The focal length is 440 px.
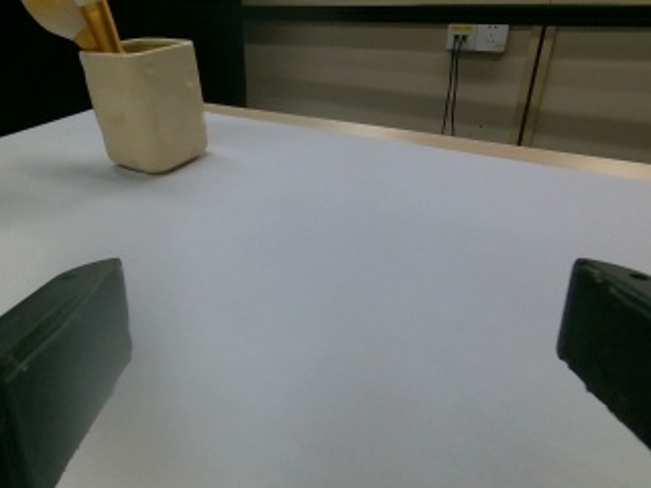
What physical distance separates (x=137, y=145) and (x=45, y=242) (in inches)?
4.93

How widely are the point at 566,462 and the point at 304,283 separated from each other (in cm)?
15.3

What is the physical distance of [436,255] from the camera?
0.952 ft

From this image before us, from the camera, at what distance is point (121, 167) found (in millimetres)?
430

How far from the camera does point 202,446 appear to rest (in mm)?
176

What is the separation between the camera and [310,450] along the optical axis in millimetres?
175

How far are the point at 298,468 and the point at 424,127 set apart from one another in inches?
59.43

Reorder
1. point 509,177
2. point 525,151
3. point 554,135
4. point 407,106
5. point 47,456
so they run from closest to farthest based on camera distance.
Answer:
point 47,456 → point 509,177 → point 525,151 → point 554,135 → point 407,106

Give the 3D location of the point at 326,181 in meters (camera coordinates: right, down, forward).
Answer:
(0.000, -0.054, 0.390)

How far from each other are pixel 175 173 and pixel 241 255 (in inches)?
6.45

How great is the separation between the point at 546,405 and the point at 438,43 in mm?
1424

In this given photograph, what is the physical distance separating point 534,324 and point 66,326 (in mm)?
226

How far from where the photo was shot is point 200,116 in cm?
42.5

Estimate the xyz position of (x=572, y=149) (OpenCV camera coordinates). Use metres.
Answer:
(0.769, -0.296, 1.415)

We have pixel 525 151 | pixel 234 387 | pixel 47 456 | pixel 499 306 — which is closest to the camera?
pixel 47 456

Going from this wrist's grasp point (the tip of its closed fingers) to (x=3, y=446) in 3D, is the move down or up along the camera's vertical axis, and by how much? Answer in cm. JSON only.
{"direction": "down", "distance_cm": 2.0}

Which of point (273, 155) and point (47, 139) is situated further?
point (47, 139)

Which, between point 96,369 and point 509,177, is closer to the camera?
point 96,369

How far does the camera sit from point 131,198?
1.222 ft

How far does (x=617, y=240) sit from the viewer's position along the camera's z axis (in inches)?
11.81

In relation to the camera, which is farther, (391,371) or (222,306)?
(222,306)

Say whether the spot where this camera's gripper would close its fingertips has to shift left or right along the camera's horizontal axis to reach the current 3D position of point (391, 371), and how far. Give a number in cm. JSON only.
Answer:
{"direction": "right", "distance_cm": 2.8}

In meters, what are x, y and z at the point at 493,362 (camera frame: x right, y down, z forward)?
(0.079, 0.056, 0.212)

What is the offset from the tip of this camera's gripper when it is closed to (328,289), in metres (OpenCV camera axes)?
(-0.001, 0.021, 0.148)

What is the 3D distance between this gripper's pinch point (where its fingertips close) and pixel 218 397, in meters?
0.116

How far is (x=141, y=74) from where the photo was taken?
360 millimetres

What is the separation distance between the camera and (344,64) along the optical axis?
156.7 cm
